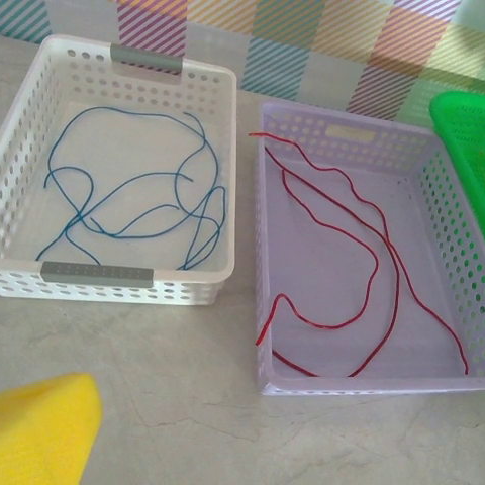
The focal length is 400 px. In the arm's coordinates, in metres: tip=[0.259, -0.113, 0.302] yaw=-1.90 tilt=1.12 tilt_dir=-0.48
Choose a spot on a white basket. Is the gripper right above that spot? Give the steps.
White basket: pixel (99, 272)
Spot straight below the gripper: below the image
Offset right in the image ≈ -0.096 m
Offset up in the image ≈ 0.136 m
Image right, in the arm's axes = (cos(yaw), sin(yaw)) = (cos(-1.90), sin(-1.90)) = (-0.323, -0.946)
Image up, in the arm's axes = (-sin(yaw), cos(yaw)) = (0.946, -0.323)
Move = offset right × image right + offset up × image up = -0.096 × (-0.323, -0.946) + 0.136 × (0.946, -0.323) = (0.160, 0.047) m
Goal = tip + move = (0.259, -0.113) + (0.160, 0.047) = (0.419, -0.066) m
Length of the move = √(0.160² + 0.047²) = 0.167 m
Lined up (within 0.02 m)? 0.167 ≥ 0.02, so no
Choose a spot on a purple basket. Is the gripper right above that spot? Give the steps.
Purple basket: pixel (382, 385)
Spot straight below the gripper: below the image
Offset right in the image ≈ 0.133 m
Offset up in the image ≈ 0.071 m
Image right, in the arm's axes = (cos(yaw), sin(yaw)) = (cos(-1.90), sin(-1.90)) = (-0.323, -0.946)
Image up, in the arm's axes = (-sin(yaw), cos(yaw)) = (0.946, -0.323)
Move = offset right × image right + offset up × image up = 0.133 × (-0.323, -0.946) + 0.071 × (0.946, -0.323) = (0.024, -0.149) m
Goal = tip + move = (0.259, -0.113) + (0.024, -0.149) = (0.283, -0.262) m
Length of the move = √(0.024² + (-0.149)²) = 0.151 m
Lined up (within 0.02 m)? 0.151 ≥ 0.02, so no
